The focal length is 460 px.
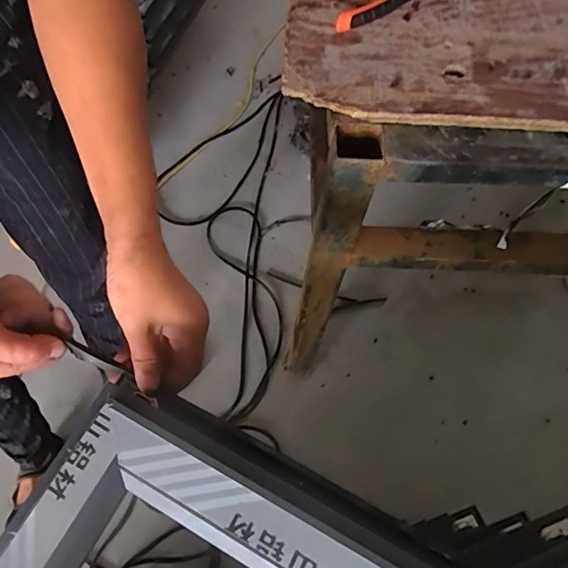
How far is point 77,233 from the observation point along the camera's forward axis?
2.129ft

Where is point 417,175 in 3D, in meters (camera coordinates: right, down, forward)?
(0.130, -0.107, 0.477)

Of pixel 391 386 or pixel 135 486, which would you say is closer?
pixel 135 486

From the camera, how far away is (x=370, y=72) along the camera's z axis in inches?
19.06

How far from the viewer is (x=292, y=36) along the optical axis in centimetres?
50.1

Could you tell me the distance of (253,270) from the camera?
1235 millimetres

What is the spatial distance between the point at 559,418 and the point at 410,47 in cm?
92.4

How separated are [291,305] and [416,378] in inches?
13.72

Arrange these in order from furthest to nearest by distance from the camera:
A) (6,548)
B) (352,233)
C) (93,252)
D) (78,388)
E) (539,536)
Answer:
1. (78,388)
2. (93,252)
3. (352,233)
4. (539,536)
5. (6,548)

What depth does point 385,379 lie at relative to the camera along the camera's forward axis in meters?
1.12

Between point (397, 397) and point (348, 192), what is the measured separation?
0.73 metres

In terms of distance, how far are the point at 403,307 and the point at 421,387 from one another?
0.21 meters

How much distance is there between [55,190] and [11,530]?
0.45 meters

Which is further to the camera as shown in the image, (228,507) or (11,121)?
(11,121)

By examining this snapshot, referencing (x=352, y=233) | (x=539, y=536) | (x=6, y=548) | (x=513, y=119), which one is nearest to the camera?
(x=6, y=548)

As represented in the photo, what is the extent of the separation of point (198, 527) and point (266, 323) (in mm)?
920

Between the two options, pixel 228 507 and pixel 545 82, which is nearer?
pixel 228 507

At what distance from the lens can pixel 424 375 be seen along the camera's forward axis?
1.13 meters

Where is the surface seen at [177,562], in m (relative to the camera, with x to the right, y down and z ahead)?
(-0.211, 0.554, 0.871)

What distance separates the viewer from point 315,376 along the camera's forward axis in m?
1.11

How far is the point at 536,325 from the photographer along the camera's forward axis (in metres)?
1.18

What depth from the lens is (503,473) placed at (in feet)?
3.32

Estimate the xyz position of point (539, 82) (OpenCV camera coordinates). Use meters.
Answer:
(0.250, -0.198, 0.489)
